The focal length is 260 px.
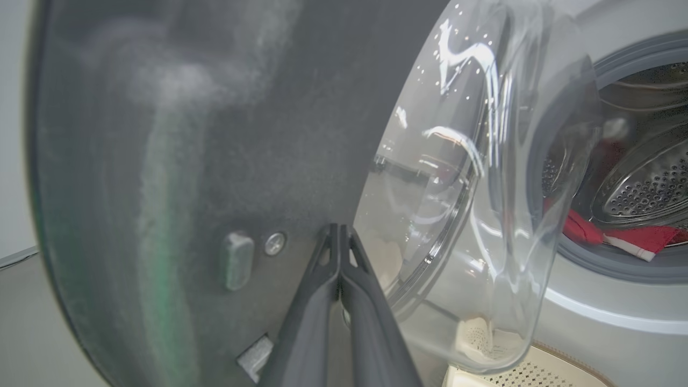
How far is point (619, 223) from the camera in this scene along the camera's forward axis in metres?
0.408

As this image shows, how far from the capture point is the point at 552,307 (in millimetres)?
449

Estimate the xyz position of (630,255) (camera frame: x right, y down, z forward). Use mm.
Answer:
(432, 75, 376)

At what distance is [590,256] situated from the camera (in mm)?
399

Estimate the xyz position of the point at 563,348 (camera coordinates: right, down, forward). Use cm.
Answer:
(39.7, 25.8, 45.9)

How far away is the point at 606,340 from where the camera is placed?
419mm

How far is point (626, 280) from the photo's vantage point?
382mm

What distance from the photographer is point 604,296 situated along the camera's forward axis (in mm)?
401

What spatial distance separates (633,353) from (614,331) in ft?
0.174

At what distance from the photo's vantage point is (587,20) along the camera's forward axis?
0.988ft

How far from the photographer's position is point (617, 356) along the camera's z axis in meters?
0.418

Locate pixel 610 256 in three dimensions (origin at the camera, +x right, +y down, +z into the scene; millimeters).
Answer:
(409, 78, 386)

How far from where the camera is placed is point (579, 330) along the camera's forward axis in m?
0.438

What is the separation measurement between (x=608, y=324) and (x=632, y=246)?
0.135m

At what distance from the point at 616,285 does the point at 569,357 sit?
0.504 ft
